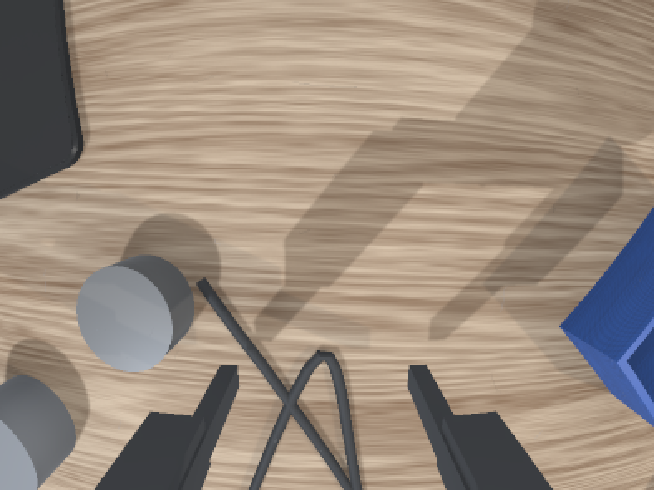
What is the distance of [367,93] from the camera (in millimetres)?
168

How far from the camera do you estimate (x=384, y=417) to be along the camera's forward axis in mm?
187

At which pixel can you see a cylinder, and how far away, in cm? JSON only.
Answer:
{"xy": [135, 311], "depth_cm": 15.1}

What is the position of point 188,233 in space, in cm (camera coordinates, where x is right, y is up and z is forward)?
(-6.0, 0.5, 17.5)

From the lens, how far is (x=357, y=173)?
17.2 centimetres

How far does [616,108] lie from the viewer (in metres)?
0.167

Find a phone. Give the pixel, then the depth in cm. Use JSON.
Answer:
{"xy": [15, 63], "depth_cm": 15.6}

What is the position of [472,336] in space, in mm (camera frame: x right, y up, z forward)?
(67, -42, 182)

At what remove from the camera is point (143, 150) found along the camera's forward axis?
0.171 metres

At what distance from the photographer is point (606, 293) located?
16.7 cm

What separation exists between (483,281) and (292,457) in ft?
0.411

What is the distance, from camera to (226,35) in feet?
0.538

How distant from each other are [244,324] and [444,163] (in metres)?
0.111

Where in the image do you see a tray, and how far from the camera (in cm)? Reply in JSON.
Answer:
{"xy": [648, 294], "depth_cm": 14.1}

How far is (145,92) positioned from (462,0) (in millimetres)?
150

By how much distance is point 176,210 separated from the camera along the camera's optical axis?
0.174m
